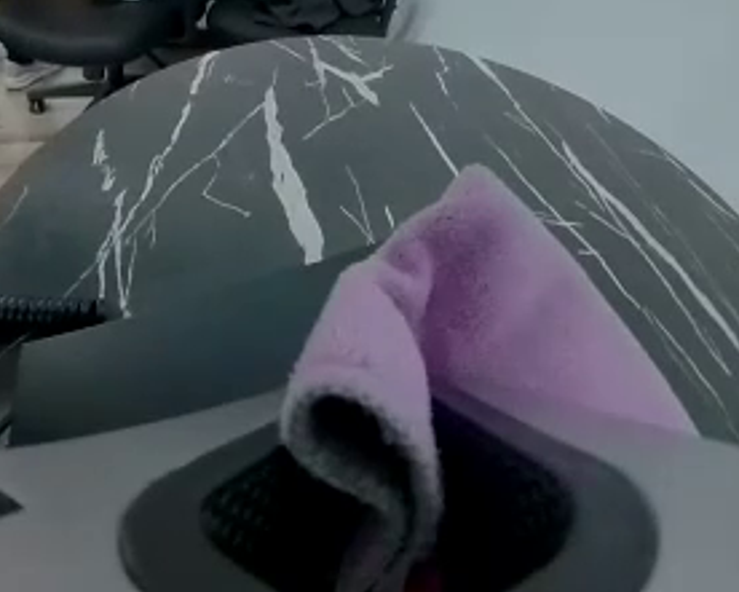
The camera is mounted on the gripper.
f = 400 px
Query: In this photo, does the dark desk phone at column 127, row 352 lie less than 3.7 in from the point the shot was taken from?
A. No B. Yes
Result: A. No
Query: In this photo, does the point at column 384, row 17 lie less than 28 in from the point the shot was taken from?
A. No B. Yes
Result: A. No
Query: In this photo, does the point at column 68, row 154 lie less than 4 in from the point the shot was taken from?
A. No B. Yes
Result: A. No
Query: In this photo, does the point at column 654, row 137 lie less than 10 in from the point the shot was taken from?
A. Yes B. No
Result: B. No
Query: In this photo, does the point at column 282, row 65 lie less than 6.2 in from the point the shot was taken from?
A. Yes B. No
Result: B. No
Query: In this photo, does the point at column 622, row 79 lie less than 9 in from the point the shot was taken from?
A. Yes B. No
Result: B. No
